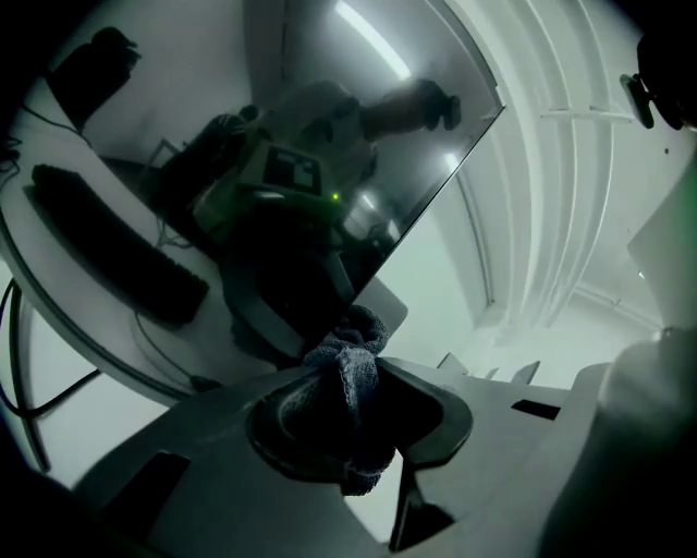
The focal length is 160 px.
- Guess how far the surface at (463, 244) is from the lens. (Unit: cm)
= 88.4
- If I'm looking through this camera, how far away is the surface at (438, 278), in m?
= 0.839
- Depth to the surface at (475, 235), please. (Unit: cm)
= 92.9
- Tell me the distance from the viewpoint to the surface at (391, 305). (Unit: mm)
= 285
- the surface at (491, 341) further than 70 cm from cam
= yes
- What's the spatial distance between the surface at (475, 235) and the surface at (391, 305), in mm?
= 1032
